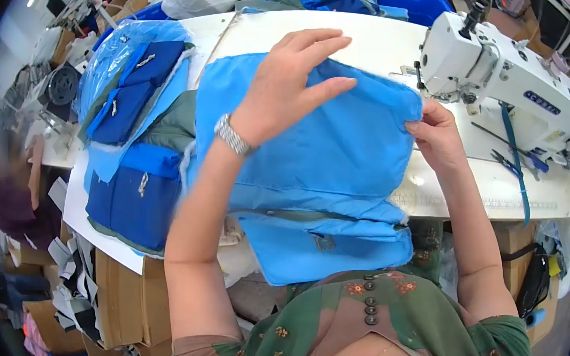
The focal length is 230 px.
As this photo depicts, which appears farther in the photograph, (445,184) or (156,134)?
(156,134)

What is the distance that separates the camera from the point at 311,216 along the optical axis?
14.05 inches

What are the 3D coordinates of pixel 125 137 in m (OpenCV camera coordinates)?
(-0.318, -0.077, 0.362)

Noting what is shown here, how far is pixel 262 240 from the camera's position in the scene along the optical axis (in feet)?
1.542

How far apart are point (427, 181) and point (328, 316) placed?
280mm

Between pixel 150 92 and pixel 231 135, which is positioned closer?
pixel 231 135

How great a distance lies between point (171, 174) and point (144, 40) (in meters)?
0.440

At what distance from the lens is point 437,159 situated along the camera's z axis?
246 millimetres

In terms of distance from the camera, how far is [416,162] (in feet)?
1.178

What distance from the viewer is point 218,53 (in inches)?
19.59

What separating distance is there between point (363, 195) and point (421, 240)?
0.291 m

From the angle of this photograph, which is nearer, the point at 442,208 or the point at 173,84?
the point at 442,208

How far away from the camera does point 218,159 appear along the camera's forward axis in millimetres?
209

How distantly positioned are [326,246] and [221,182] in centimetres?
28.6

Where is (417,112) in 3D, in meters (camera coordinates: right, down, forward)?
(0.143, -0.072, 0.211)

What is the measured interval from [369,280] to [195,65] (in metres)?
0.562

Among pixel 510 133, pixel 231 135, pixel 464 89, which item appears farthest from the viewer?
pixel 510 133

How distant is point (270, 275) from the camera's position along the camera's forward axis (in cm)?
48.3

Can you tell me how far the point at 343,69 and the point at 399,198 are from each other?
231 mm

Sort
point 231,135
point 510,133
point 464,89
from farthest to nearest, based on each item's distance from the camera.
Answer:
1. point 510,133
2. point 464,89
3. point 231,135

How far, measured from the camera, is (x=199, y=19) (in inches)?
20.84

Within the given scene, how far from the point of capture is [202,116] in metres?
0.310

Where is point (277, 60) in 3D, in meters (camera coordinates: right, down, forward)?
(-0.009, -0.107, 0.189)
